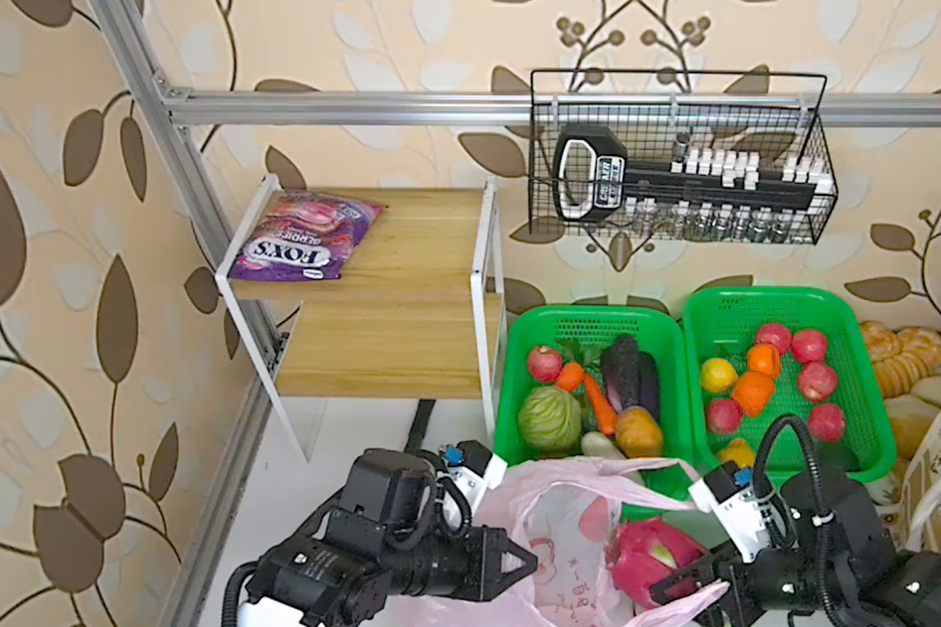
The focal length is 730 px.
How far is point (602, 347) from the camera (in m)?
1.168
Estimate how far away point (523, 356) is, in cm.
113.0
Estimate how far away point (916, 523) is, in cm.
79.3
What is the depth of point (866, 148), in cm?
99.3
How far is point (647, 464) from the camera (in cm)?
81.9
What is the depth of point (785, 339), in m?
1.167
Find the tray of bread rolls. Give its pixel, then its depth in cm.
(915, 370), 112.4 cm
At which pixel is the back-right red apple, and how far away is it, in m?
(809, 347), 1.153 m
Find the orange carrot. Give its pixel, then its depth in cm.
(570, 376), 113.9 cm
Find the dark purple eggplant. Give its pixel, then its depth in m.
(629, 376), 1.095 m
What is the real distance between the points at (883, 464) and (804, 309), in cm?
30.3
